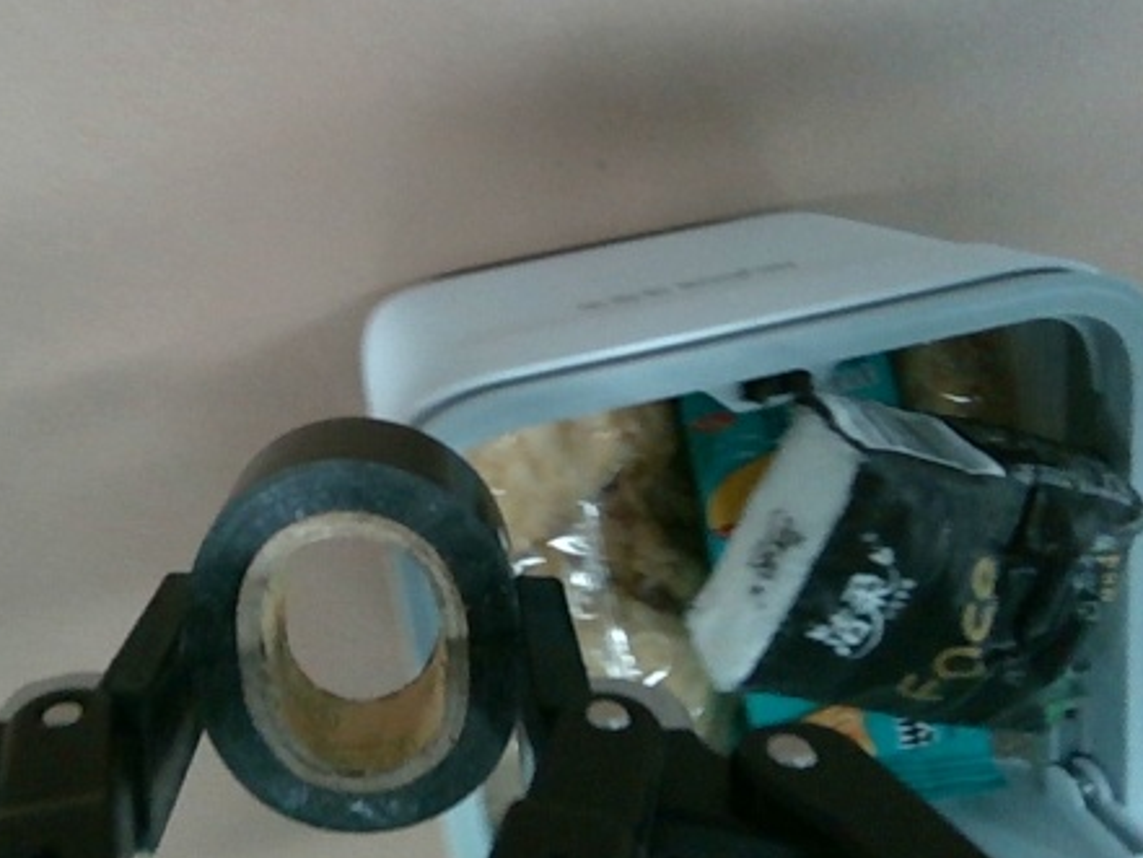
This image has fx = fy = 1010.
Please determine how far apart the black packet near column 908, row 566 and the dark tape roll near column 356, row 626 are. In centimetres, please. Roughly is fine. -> 17 cm
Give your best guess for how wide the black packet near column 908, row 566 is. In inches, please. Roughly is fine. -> 3 in
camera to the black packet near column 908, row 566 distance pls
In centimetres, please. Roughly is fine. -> 18 cm
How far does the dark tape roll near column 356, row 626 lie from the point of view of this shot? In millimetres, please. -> 306 mm
